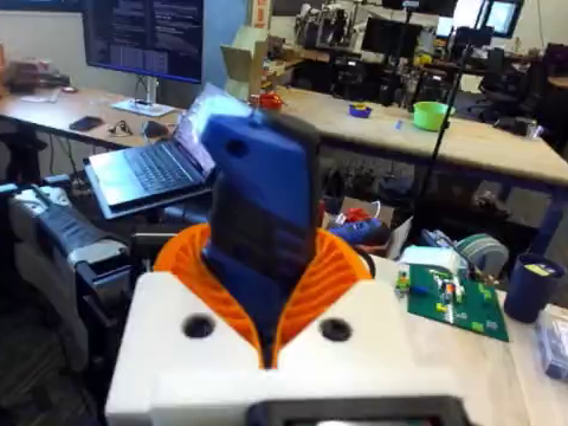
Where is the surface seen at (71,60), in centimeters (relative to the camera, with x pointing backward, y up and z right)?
(-249.3, 91.2, -127.1)

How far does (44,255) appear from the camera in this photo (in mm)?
473

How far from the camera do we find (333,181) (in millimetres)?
2949

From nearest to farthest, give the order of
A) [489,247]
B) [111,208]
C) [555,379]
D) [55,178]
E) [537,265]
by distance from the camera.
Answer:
[55,178] → [555,379] → [537,265] → [111,208] → [489,247]

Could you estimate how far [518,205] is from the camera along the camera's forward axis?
3680mm

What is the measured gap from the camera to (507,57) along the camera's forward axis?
24.306 ft

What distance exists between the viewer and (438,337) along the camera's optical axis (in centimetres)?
71.5

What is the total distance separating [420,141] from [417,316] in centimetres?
158.5

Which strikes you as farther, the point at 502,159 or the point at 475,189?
the point at 475,189

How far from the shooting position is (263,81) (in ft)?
8.30

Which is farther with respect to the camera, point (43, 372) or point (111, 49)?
point (111, 49)

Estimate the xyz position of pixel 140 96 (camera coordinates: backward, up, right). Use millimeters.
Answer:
(-2189, 605, -746)

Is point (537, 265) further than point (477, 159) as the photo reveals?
No

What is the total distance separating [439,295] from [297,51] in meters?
4.08

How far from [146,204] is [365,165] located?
2547mm

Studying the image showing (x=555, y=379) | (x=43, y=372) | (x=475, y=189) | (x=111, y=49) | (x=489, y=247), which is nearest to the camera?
(x=555, y=379)

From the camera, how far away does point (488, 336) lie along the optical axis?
736mm

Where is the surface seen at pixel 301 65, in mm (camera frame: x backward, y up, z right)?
(-4621, 1575, 177)

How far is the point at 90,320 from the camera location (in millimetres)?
393

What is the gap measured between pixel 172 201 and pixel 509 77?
7.33m

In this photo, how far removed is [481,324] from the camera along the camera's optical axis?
0.76 metres

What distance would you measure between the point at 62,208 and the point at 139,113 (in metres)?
1.51

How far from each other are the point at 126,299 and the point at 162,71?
5.422 ft
